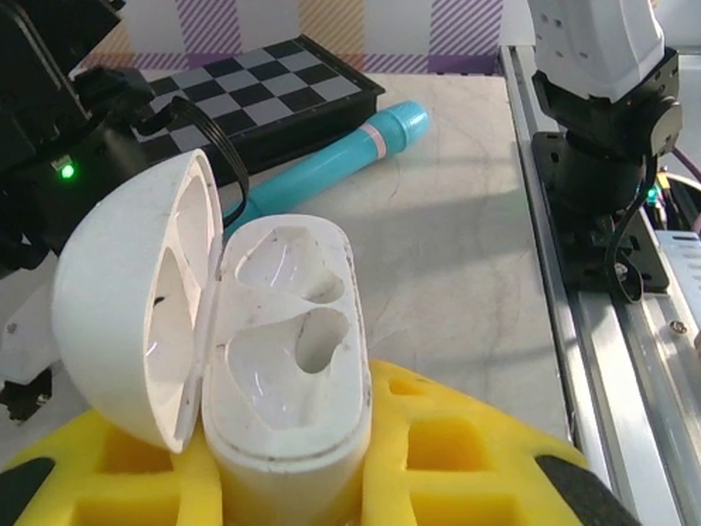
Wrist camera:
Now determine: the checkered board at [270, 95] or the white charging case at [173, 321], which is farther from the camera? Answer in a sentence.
Depth comparison of the checkered board at [270, 95] and the white charging case at [173, 321]: the farther is the checkered board.
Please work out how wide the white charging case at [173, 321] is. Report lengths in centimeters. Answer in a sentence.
The white charging case at [173, 321] has a width of 4.1 cm.
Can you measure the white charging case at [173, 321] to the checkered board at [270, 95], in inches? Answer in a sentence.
Taking depth into account, the white charging case at [173, 321] and the checkered board at [270, 95] are 20.9 in apart.
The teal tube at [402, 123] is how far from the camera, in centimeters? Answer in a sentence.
The teal tube at [402, 123] is at a depth of 53.0 cm.
